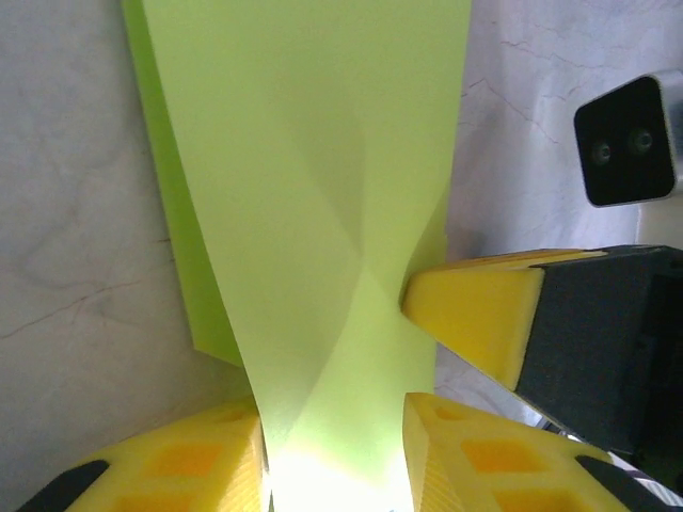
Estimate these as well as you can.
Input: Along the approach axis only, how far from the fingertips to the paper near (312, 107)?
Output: Still 0.029 meters.
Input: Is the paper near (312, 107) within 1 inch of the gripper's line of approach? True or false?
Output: false
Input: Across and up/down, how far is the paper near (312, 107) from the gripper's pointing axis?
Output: Move 0.006 meters to the left and 0.062 meters up.
